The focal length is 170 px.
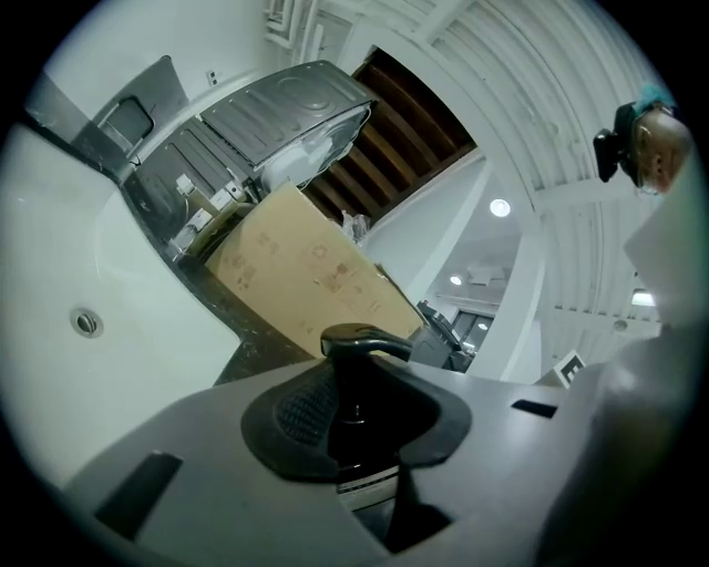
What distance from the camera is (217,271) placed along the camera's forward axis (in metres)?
0.313

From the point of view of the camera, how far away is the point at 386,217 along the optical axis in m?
1.920

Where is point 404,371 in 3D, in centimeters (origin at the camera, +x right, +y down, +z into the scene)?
(2.7, 4.8, 7.7)

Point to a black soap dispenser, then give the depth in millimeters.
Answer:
[360, 347], 89 millimeters

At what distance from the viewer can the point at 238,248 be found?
32.0 cm

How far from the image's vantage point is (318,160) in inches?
31.74

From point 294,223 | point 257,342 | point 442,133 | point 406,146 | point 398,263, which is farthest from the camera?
point 406,146

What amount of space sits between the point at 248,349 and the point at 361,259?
28.1cm

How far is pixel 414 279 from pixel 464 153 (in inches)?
55.87

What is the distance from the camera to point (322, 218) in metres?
0.352

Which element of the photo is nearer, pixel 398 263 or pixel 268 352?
pixel 268 352

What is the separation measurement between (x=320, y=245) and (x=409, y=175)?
1647 mm

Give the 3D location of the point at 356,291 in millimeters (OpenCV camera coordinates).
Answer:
(11, 31, 383)

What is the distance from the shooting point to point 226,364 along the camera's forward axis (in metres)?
0.147

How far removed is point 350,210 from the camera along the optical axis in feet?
6.562

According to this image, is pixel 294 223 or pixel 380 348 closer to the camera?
pixel 380 348

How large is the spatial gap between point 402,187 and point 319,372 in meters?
1.960

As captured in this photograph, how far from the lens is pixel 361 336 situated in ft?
0.311
